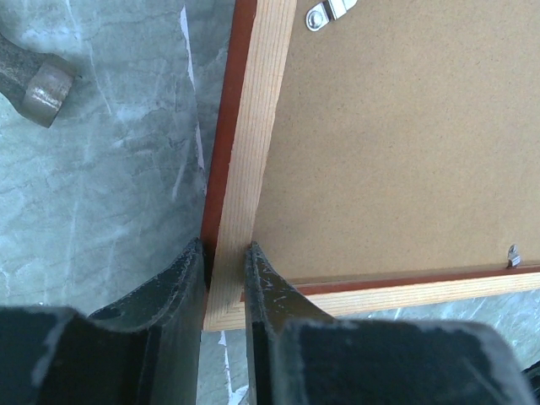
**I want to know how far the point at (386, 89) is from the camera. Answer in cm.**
16.0

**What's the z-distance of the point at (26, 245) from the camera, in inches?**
4.7

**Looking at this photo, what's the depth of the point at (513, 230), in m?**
0.245

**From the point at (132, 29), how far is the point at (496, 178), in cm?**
20.5

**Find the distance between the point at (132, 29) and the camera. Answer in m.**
0.115

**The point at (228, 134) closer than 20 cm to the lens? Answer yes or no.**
Yes.

